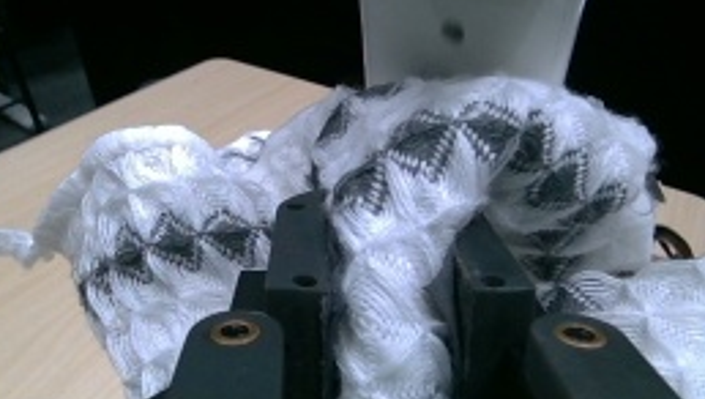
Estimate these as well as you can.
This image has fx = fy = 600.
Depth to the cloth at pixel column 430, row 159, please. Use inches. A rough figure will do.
4
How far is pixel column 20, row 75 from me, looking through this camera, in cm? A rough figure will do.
150
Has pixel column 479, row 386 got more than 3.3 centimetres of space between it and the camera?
Yep.
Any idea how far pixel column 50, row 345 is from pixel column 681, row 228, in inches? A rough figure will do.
20
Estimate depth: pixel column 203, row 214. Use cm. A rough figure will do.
12
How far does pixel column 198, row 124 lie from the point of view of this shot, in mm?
627
